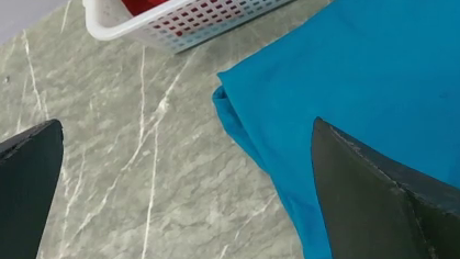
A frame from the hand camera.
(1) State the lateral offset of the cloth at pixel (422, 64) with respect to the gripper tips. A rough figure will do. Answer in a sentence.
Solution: Taken left-right from the claw, the cloth at pixel (422, 64) is located 0.18 m right.
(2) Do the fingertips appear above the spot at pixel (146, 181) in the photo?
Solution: Yes.
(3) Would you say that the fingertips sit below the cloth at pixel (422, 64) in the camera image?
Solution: Yes.
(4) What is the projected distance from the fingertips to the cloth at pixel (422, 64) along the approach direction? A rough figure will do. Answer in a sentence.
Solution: The along-axis distance from the fingertips to the cloth at pixel (422, 64) works out to 0.14 m.
